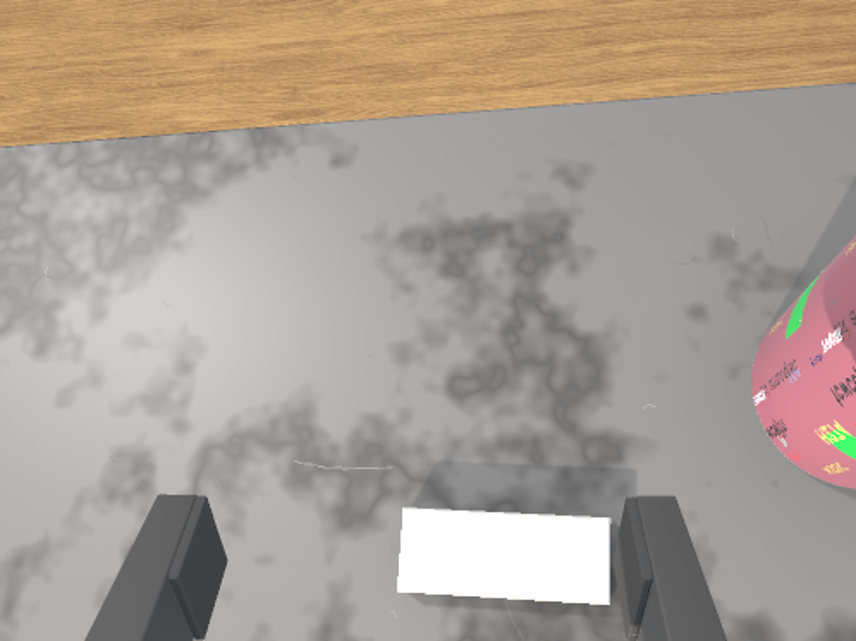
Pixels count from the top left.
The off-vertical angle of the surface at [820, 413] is 0 degrees.
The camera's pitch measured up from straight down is 20 degrees.
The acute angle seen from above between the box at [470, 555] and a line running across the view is 4 degrees.
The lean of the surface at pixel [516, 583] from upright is 90 degrees.
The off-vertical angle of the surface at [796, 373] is 0 degrees.
